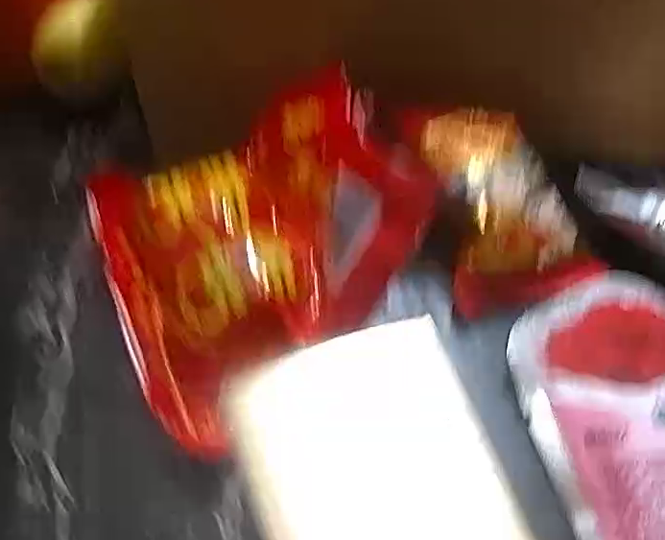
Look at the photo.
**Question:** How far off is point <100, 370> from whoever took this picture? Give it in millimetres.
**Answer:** It's roughly 164 mm from the lens.

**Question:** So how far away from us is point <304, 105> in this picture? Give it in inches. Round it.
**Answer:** I'd say 7 in.

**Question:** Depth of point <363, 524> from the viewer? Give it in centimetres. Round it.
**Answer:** It's 10 cm away.

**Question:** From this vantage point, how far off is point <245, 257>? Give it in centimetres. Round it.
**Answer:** It's roughly 15 cm from the lens.

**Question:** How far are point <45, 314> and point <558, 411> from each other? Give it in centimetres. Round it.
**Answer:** About 16 cm, straight-line.

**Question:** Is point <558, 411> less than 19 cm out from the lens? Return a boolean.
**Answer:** True

